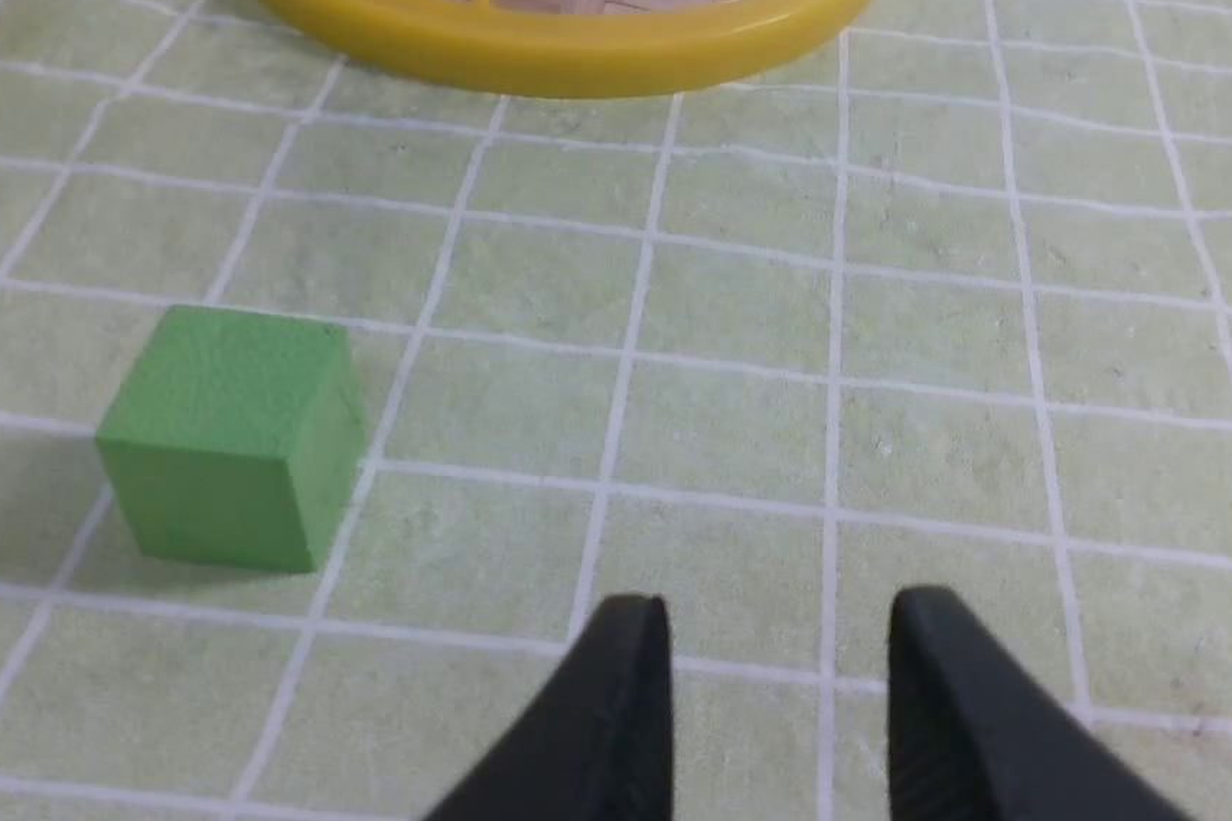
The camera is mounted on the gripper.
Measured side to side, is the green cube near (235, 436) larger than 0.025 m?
yes
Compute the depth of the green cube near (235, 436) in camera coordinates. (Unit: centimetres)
23.0 cm, roughly.
